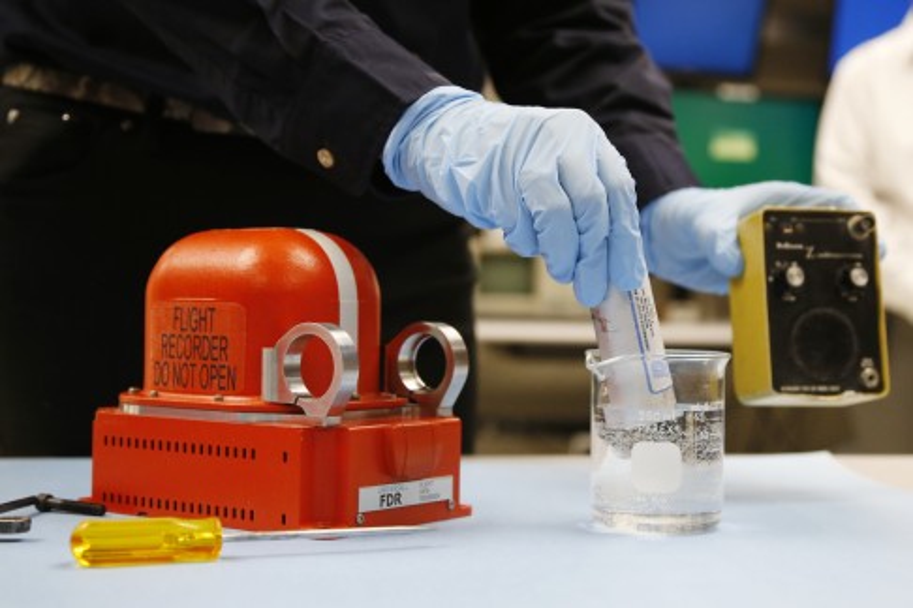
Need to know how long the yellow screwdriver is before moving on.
17.2 cm
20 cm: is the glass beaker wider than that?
No
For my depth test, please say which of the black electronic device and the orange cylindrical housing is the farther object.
The black electronic device
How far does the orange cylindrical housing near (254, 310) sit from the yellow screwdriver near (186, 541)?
14.3 cm
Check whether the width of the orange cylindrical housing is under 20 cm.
Yes
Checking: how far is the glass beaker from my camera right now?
102.1 cm
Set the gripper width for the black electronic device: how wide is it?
9.2 cm
